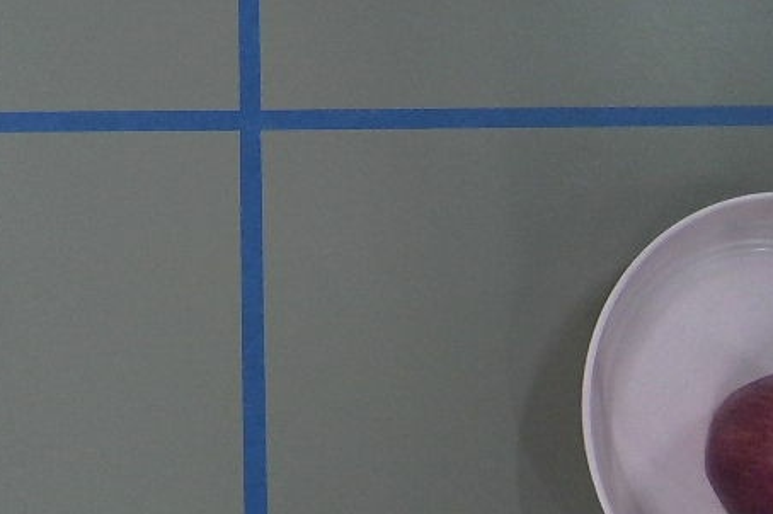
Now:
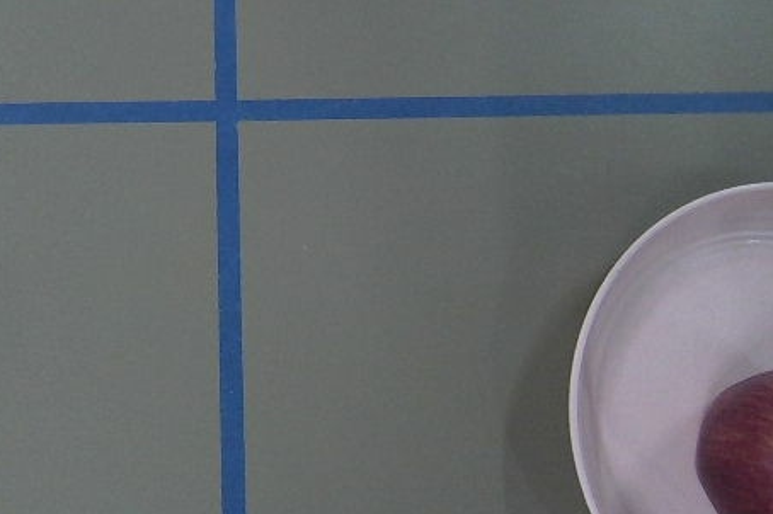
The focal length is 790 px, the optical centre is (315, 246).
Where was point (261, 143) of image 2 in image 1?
[284, 152]
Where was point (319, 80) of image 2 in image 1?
[339, 92]
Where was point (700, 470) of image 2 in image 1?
[709, 469]
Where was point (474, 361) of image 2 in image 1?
[489, 364]
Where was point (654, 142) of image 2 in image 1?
[663, 153]
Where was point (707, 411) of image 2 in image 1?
[716, 411]
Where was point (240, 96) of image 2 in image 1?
[264, 106]
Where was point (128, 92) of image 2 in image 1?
[156, 102]
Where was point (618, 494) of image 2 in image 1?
[630, 493]
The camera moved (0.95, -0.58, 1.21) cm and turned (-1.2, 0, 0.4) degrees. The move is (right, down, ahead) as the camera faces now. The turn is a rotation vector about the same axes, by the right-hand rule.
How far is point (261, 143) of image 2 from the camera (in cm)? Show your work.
Match in image 1: (284, 152)
Lens distortion: small
Without the rotation = (284, 152) rotated by (1.2, 0, -0.4) degrees = (283, 135)
Parallax in x = 283 - 261 = 22 px
Pixels from centre = 283 - 315 = -32 px
Depth = (focal length · move right - pixels from centre · move ahead) / parallax = (790 · 0.95 - (-32) · 1.21) / 22 = (750.5 - (-38.72)) / 22 = 789.22 / 22 = 35.9 cm
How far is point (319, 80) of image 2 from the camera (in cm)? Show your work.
Match in image 1: (339, 92)
Lens distortion: small
Without the rotation = (339, 92) rotated by (1.2, 0, -0.4) degrees = (338, 75)
Parallax in x = 338 - 319 = 19 px
Pixels from centre = 338 - 315 = 23 px
Depth = (focal length · move right - pixels from centre · move ahead) / parallax = (790 · 0.95 - 23 · 1.21) / 19 = (750.5 - 27.83) / 19 = 722.67 / 19 = 38.0 cm
